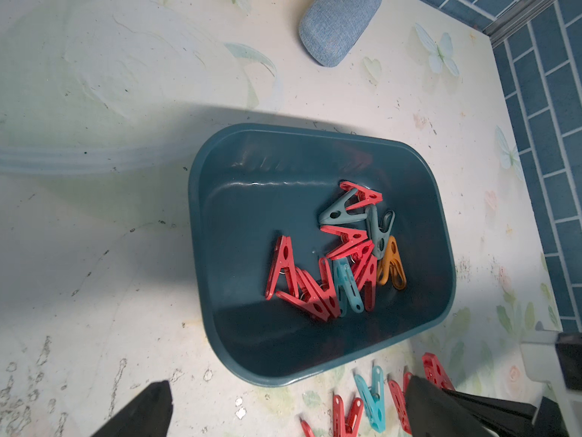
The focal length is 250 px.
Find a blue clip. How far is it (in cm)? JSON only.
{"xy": [344, 282], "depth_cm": 24.7}
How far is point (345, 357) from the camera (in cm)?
18.4
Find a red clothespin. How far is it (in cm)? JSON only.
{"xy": [282, 263], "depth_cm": 22.8}
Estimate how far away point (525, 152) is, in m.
0.56
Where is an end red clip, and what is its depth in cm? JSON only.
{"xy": [434, 371], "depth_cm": 29.9}
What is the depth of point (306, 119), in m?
0.28
